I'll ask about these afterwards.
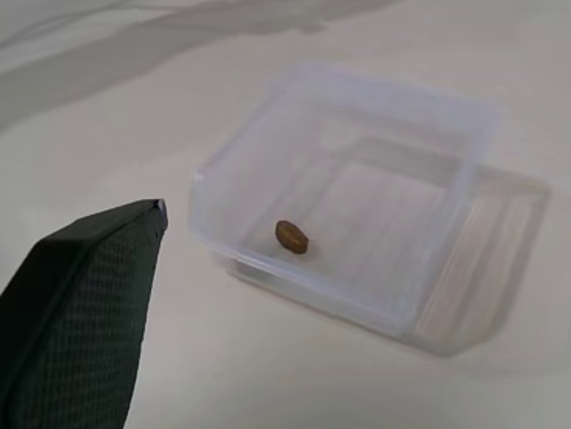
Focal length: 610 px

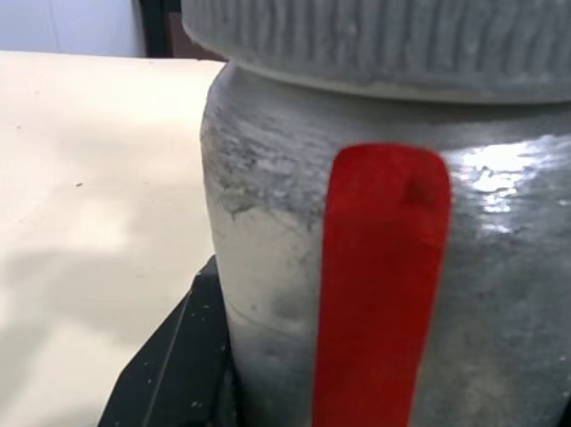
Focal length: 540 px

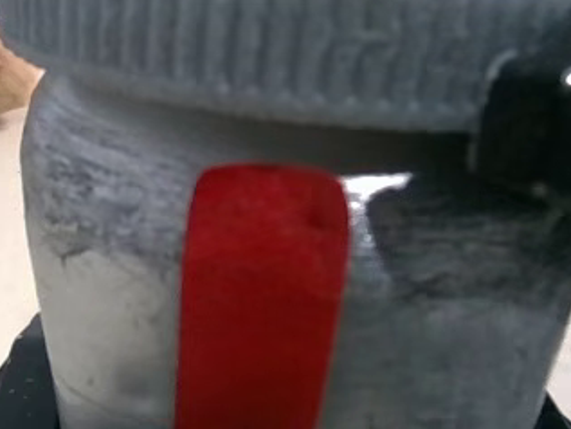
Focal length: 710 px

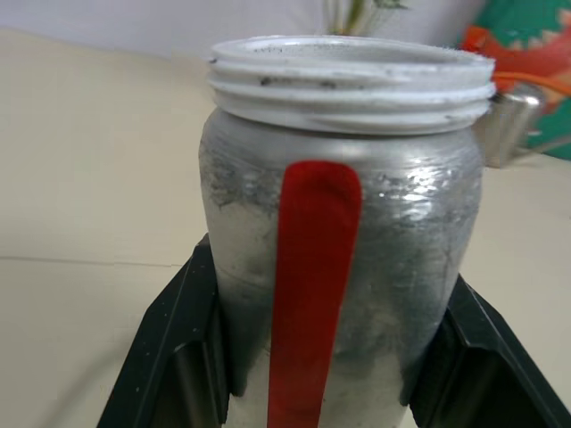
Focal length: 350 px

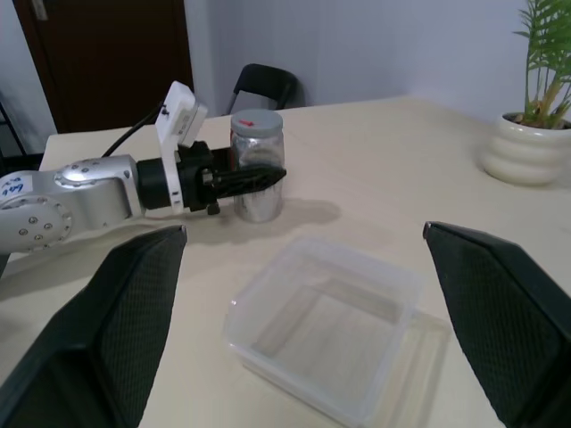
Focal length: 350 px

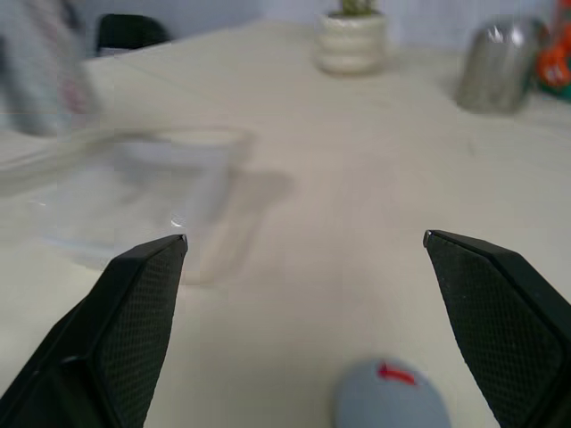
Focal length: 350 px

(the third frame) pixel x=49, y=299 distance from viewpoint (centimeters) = 5.8
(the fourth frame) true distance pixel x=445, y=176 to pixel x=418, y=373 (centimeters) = 3.9
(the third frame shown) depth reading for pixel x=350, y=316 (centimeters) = 5.4
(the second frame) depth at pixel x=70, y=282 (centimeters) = 32.4
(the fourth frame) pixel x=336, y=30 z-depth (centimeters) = 41.2
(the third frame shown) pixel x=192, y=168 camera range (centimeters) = 5.5
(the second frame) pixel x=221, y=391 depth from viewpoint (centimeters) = 6.1
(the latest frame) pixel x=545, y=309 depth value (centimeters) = 6.1
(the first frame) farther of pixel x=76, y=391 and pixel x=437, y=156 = pixel x=437, y=156
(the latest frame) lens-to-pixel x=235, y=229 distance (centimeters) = 26.3
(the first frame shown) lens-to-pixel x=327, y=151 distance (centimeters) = 32.6
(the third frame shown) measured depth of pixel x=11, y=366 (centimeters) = 6.9
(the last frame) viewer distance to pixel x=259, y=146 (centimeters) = 35.7
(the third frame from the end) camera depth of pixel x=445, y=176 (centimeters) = 5.4
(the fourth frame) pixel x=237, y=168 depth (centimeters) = 5.6
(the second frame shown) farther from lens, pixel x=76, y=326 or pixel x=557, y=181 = pixel x=76, y=326
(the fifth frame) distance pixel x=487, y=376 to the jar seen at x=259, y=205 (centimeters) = 31.6
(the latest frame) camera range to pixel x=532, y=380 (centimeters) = 6.1
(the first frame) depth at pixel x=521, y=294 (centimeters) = 25.1
